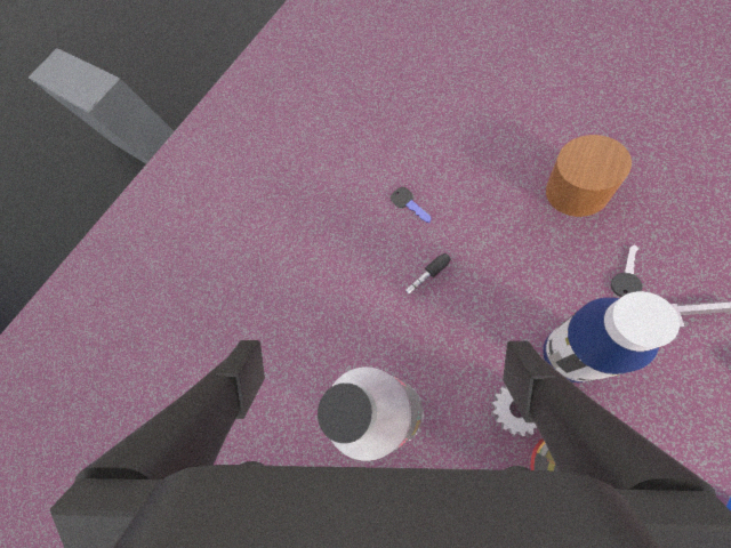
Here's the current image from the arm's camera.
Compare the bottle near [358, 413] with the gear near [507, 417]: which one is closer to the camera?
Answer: The bottle
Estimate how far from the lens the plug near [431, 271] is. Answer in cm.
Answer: Approximately 35.4 cm
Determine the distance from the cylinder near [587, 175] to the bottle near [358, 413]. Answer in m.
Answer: Approximately 0.283 m
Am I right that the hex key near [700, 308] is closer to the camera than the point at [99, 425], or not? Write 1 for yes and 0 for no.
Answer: 1
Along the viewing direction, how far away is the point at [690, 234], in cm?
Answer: Approximately 32.3 cm
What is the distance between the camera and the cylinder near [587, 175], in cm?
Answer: Approximately 31.6 cm
